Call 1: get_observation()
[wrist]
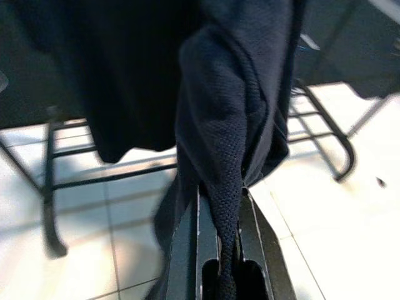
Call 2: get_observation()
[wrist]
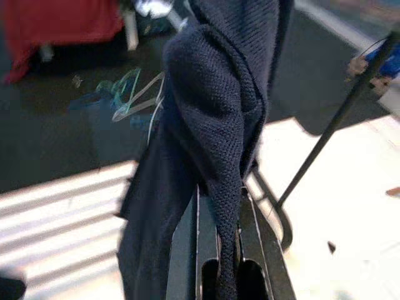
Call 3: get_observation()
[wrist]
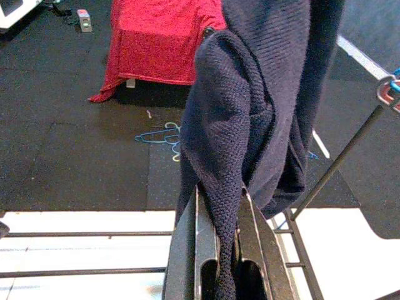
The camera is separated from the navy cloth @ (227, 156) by 7.9 centimeters.
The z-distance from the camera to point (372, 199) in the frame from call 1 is 88.0 centimeters.
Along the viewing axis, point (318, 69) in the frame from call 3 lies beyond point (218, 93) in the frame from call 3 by 3.7 centimeters.
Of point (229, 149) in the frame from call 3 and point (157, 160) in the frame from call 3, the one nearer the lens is point (229, 149) in the frame from call 3.
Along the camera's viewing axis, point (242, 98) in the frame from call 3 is 8.1 centimeters out.
